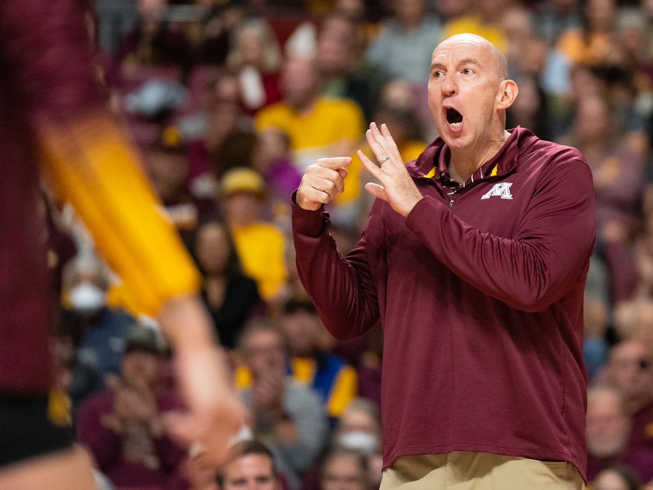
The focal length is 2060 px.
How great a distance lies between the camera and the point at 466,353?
6.40 m

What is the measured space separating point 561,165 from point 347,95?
13798 mm

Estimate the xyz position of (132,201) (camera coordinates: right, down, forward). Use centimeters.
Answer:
(-29, -7, 310)

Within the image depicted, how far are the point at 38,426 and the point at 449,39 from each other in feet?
14.0

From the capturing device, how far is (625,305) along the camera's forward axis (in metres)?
14.7

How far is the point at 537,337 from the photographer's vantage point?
21.2ft

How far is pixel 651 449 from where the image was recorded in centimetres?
1269

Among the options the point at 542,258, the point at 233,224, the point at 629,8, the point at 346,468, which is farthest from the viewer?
the point at 629,8

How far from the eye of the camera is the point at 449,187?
280 inches

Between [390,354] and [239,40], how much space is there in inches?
624

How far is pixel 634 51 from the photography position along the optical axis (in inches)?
799

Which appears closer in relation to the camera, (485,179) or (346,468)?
(485,179)

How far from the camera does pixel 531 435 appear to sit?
624 cm

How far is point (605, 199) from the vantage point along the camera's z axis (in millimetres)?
17152

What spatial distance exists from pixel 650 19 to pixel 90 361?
321 inches

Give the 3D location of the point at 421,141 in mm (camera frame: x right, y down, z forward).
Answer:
(777, -843, 16811)

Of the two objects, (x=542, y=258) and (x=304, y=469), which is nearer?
(x=542, y=258)

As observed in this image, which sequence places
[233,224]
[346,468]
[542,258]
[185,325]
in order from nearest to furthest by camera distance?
[185,325] < [542,258] < [346,468] < [233,224]

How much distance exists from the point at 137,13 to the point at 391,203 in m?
19.0

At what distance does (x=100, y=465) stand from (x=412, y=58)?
8646 mm

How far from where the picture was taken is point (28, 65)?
3095mm

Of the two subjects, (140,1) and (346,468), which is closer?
(346,468)

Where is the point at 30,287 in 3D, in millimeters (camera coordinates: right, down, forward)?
(-469, 68, 3251)
